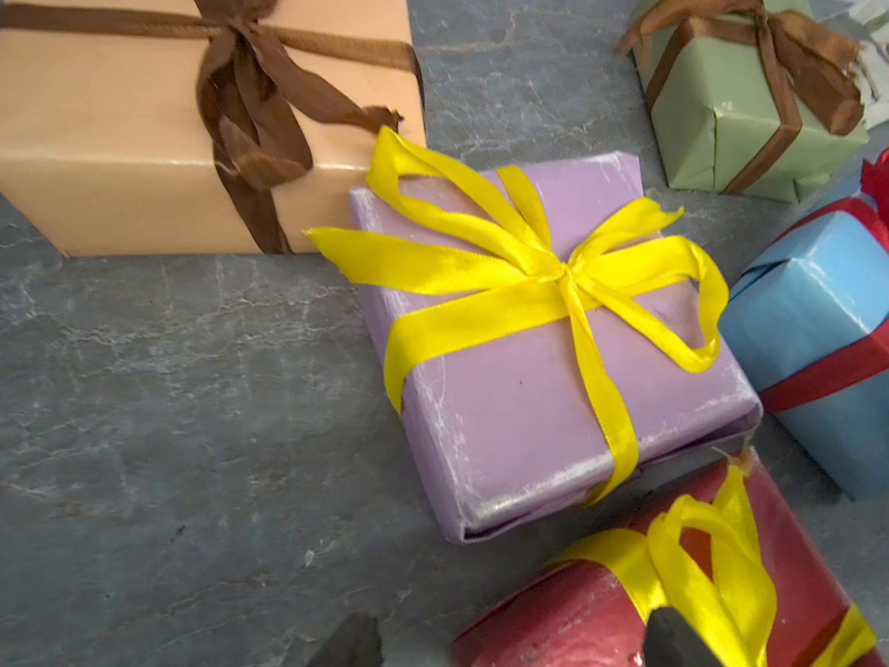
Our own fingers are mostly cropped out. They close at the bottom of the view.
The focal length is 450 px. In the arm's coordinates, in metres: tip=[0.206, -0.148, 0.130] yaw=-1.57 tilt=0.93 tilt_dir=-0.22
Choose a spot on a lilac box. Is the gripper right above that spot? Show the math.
Lilac box: pixel (507, 444)
Spot straight below the gripper: (426, 618)
Error right in the picture ~ 0.014 m
Error up in the picture ~ 0.051 m
Picture right, in the arm's axes = (cos(yaw), sin(yaw)) = (cos(-1.57), sin(-1.57)) = (0.001, -1.000)
Picture up, in the arm's axes = (-sin(yaw), cos(yaw)) = (1.000, 0.001)
Move = error right * picture right + error up * picture up = 0.014 * (0.001, -1.000) + 0.051 * (1.000, 0.001) = (0.051, -0.014) m
Goal = tip + move = (0.206, -0.148) + (0.051, -0.014) = (0.257, -0.162) m
Distance to move = sqrt(0.051**2 + (-0.014)**2) = 0.053 m
Lined up (within 0.02 m)? 0.053 >= 0.02, so no
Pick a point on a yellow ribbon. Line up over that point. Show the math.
Yellow ribbon: pixel (529, 291)
Spot straight below the gripper: (426, 618)
Error right in the picture ~ 0.022 m
Error up in the picture ~ 0.108 m
Picture right, in the arm's axes = (cos(yaw), sin(yaw)) = (cos(-1.57), sin(-1.57)) = (0.001, -1.000)
Picture up, in the arm's axes = (-sin(yaw), cos(yaw)) = (1.000, 0.001)
Move = error right * picture right + error up * picture up = 0.022 * (0.001, -1.000) + 0.108 * (1.000, 0.001) = (0.108, -0.022) m
Goal = tip + move = (0.206, -0.148) + (0.108, -0.022) = (0.314, -0.170) m
Distance to move = sqrt(0.108**2 + (-0.022)**2) = 0.110 m
Already lined up (within 0.02 m)? 0.110 >= 0.02, so no
